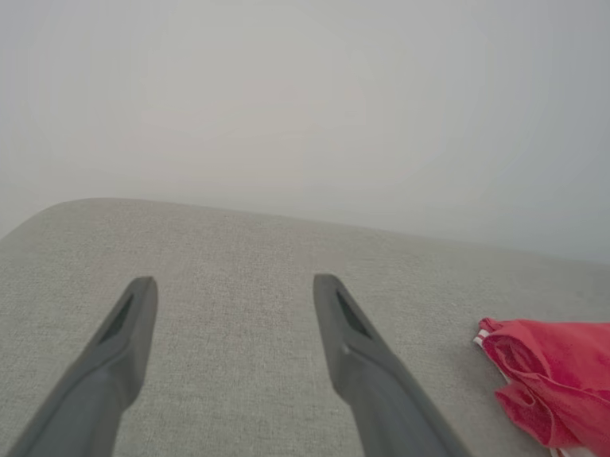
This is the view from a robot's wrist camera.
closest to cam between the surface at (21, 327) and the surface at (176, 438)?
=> The closer one is the surface at (176, 438).
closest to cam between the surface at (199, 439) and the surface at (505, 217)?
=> The closer one is the surface at (199, 439).
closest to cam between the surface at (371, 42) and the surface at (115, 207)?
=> The closer one is the surface at (115, 207).
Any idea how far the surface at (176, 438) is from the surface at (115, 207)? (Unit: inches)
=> About 12.2 inches, straight-line.
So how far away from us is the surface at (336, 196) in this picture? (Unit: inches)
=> Its depth is about 26.1 inches.
